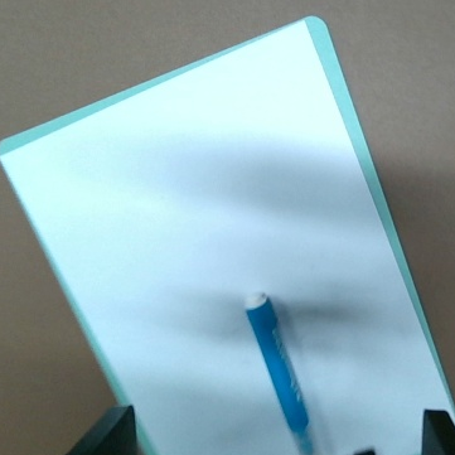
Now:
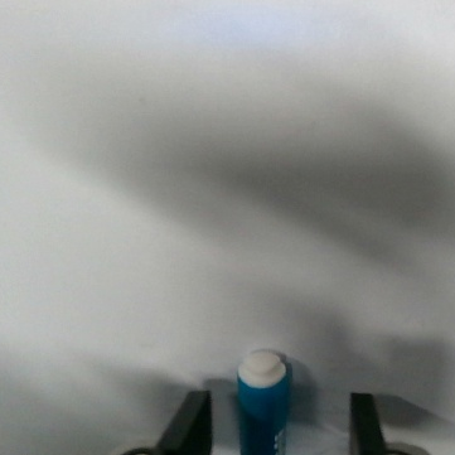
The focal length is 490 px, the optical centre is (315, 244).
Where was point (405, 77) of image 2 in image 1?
[269, 148]
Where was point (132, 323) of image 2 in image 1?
[188, 302]
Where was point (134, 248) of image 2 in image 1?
[178, 265]
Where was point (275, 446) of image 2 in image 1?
[274, 337]
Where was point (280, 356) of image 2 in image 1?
[261, 293]
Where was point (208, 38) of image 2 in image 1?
[181, 161]
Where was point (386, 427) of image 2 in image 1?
[327, 313]
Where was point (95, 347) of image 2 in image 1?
[174, 322]
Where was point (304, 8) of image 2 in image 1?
[217, 135]
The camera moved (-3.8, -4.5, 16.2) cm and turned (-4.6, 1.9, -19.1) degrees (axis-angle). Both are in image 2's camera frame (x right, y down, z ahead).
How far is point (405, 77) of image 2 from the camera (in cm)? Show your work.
In image 1: (269, 148)
Lens distortion: small
Without the rotation = (269, 148) rotated by (4.6, -1.9, 19.1) degrees = (293, 94)
Disparity in x = 293 - 405 = -112 px
Pixels from centre = 293 - 315 = -22 px
Depth = (focal length × move right - pixels from centre × move ahead) / disparity = (490 × (-3.8) - (-22) × 16.2) / (-112) = (-1862 - (-356.4)) / (-112) = -1505.6 / (-112) = 13.4 cm
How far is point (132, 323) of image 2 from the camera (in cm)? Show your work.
In image 1: (188, 302)
Lens distortion: small
Without the rotation = (188, 302) rotated by (4.6, -1.9, 19.1) degrees = (166, 216)
Disparity in y = 216 - 323 = -107 px
Pixels from centre = 216 - 244 = -28 px
Depth = (focal length × move down - pixels from centre × move ahead) / disparity = (490 × (-4.5) - (-28) × 16.2) / (-107) = (-2205 - (-453.6)) / (-107) = -1751.4 / (-107) = 16.4 cm
